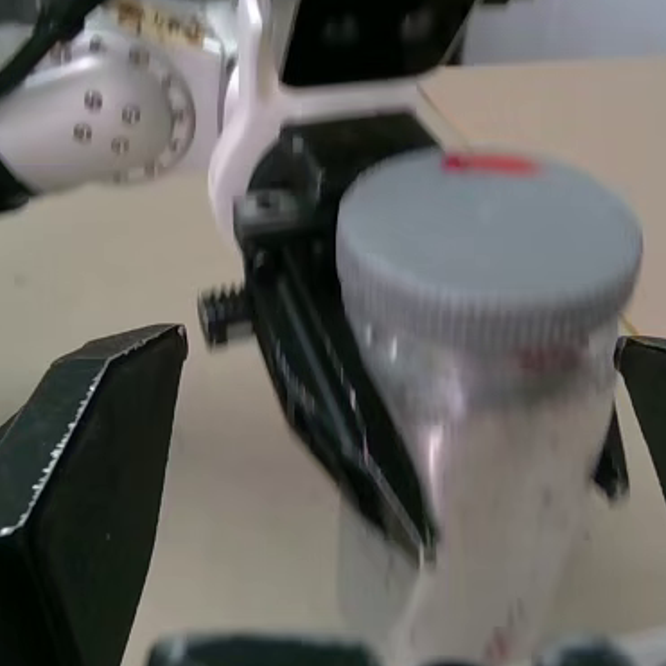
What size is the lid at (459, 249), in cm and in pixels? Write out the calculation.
True span ≈ 4.5 cm
Edge pixels: (336, 241), (640, 261)
Span in the image = √((640 − 336)² + (261 − 241)²) = 305 px
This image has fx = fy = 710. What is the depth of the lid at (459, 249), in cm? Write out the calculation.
Depth = focal length × true span ÷ span in the image = 710 × 4.5 ÷ 305 = 10.5 cm
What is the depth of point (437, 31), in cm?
15.1
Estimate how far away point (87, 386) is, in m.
0.072
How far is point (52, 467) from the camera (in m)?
0.062
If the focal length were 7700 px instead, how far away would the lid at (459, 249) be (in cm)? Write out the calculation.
Depth = focal length × true span ÷ span in the image = 7700 × 4.5 ÷ 305 = 113.6 cm
